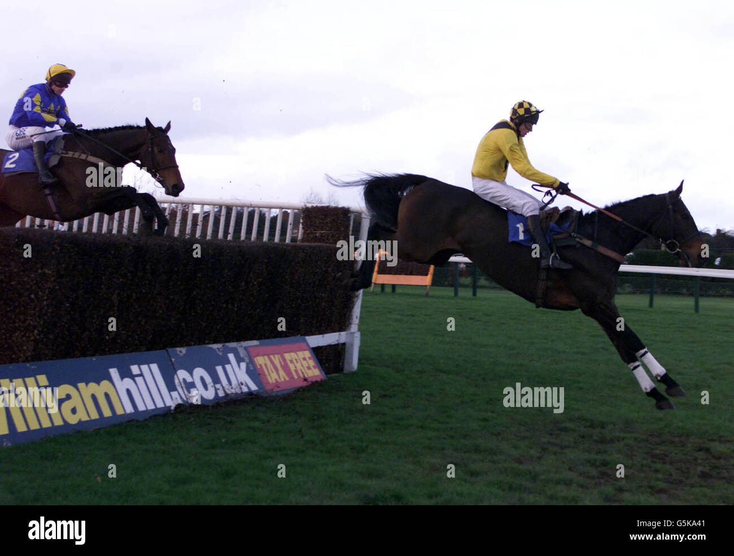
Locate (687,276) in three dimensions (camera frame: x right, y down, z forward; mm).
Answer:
(9658, -34, 21438)

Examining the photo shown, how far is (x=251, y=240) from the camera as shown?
8.38 meters

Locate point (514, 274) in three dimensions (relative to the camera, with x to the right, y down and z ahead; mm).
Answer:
(1306, -30, 6328)

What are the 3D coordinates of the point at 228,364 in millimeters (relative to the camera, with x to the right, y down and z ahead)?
(-1283, 808, 6621)

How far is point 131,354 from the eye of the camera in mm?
5695

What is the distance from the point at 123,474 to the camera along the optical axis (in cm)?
425

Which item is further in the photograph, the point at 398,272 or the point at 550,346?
the point at 398,272

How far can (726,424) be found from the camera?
6.39 m

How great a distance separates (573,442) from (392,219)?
2.58 metres

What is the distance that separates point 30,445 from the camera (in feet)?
15.2

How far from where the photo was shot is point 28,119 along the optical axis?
7207 millimetres

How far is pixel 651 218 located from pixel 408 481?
3.58 m

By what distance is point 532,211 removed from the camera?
626cm

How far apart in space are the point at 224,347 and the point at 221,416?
92 centimetres

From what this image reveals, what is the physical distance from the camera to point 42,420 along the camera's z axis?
15.9 ft

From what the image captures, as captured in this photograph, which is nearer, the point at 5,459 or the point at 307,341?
the point at 5,459

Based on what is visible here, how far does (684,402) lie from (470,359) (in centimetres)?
293

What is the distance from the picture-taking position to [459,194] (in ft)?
21.3

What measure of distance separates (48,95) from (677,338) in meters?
10.3

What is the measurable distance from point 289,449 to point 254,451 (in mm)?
253
